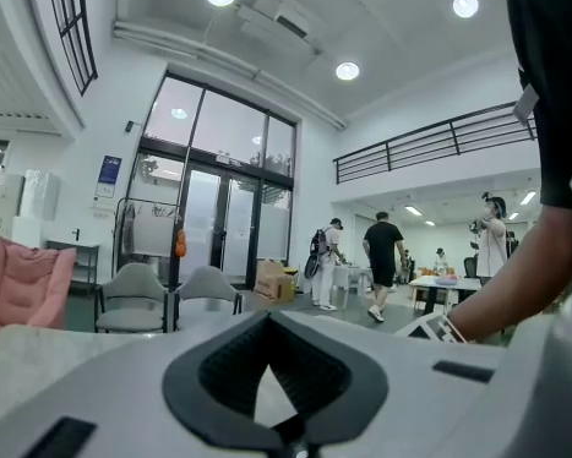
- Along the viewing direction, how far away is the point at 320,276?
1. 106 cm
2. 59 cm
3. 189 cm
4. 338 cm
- 4
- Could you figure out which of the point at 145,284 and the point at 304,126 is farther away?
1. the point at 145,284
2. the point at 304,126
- 2
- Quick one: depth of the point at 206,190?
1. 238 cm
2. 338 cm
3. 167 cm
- 2
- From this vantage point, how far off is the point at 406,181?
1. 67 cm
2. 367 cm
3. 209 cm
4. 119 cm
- 2
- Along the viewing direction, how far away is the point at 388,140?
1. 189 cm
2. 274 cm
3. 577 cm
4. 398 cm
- 4
